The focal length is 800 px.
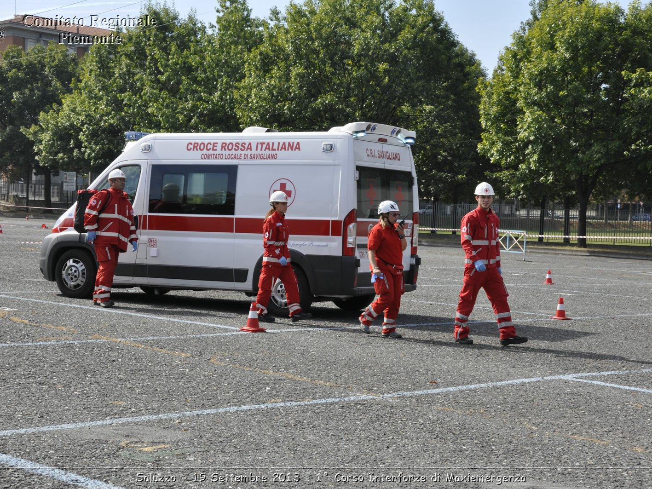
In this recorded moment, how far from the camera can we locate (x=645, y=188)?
37424 mm

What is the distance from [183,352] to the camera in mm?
8120

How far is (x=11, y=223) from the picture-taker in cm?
4275

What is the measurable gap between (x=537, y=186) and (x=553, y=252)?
17.7 feet

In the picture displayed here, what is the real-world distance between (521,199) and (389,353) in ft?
121

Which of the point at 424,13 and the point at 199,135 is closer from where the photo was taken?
the point at 199,135

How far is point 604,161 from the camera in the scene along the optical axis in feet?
110

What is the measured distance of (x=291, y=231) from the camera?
10957 millimetres

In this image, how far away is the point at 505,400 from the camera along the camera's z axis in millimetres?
6392

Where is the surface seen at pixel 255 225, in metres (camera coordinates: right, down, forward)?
(-1.00, -0.27, 11.29)

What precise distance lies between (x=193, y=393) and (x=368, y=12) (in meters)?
40.3

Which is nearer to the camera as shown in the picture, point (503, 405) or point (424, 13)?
point (503, 405)

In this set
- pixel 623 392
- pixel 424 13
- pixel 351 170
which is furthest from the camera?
pixel 424 13

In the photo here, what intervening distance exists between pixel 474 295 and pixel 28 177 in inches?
2362

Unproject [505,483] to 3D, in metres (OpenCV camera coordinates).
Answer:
(1.00, 1.33, 4.45)

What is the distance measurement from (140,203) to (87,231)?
2.98ft

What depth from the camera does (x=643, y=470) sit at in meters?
4.72

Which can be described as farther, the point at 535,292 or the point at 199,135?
the point at 535,292

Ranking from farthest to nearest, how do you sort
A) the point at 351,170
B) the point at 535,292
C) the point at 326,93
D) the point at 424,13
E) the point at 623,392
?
the point at 424,13 > the point at 326,93 > the point at 535,292 > the point at 351,170 > the point at 623,392

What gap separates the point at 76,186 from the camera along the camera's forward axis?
195 feet

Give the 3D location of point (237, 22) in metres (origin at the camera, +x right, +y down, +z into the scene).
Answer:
(-5.07, -12.73, 46.01)

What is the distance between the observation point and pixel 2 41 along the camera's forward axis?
78.5 metres

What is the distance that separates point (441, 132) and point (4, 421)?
36722 mm
